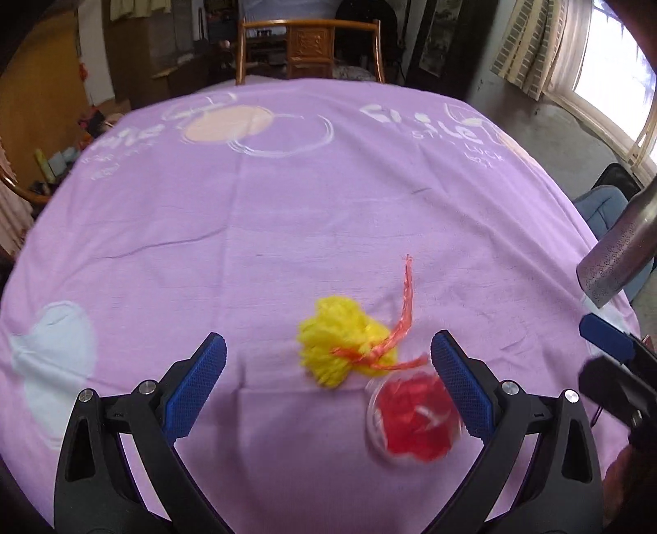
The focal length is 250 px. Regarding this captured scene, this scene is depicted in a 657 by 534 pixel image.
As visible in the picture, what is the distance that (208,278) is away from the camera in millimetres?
168

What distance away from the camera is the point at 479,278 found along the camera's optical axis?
0.610 ft

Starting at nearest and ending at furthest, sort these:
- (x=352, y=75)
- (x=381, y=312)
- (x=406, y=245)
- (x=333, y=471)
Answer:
(x=333, y=471) → (x=381, y=312) → (x=406, y=245) → (x=352, y=75)

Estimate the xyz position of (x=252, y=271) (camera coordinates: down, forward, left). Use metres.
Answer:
(0.004, 0.175, 0.055)

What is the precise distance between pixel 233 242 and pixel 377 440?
0.553ft

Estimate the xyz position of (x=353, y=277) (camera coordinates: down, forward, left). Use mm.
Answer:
(8, 179, -17)

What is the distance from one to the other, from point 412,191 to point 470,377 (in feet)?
0.705

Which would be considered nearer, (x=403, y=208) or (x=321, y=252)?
(x=321, y=252)

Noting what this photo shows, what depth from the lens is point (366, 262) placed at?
18.7cm

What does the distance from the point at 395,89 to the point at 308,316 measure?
586 mm

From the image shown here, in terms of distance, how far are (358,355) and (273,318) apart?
2.66 inches

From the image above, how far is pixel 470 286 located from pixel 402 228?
0.252 ft

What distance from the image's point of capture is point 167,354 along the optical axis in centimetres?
13.1

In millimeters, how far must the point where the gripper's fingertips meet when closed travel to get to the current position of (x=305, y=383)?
34

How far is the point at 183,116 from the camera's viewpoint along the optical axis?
1.172 ft

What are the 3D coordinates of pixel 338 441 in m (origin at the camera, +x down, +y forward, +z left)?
(0.095, 0.113, -0.005)

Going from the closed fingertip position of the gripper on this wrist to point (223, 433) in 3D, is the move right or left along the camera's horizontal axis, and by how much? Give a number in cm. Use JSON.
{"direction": "left", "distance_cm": 5.8}

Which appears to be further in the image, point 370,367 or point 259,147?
point 259,147

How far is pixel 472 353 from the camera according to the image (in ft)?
0.484

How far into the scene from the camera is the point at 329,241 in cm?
19.7

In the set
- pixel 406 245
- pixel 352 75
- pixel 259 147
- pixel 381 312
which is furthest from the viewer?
pixel 352 75

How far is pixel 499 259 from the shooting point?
20.0 centimetres

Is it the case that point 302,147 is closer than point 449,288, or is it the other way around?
point 449,288

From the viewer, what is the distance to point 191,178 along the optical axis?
23.8cm

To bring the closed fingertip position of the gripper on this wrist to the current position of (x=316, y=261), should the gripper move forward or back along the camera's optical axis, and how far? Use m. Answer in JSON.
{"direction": "forward", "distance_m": 0.054}

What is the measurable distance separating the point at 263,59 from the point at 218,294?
3.725 m

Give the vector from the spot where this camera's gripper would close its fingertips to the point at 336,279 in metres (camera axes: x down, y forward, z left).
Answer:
(-0.025, 0.047, -0.005)
